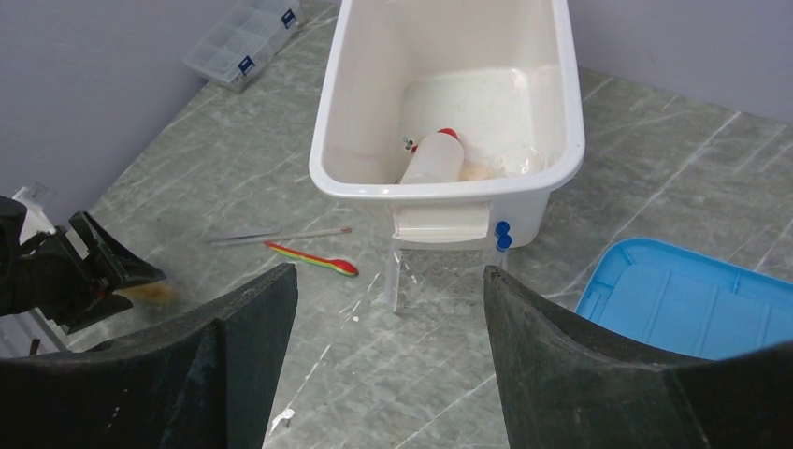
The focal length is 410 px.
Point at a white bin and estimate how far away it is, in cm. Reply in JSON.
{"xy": [461, 65], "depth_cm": 59.4}
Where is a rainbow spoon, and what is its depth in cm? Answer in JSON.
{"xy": [334, 264], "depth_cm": 50.9}
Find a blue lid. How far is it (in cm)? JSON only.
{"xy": [686, 303], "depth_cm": 39.5}
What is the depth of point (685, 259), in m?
0.415
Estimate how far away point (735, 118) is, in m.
0.477
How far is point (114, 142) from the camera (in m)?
0.687
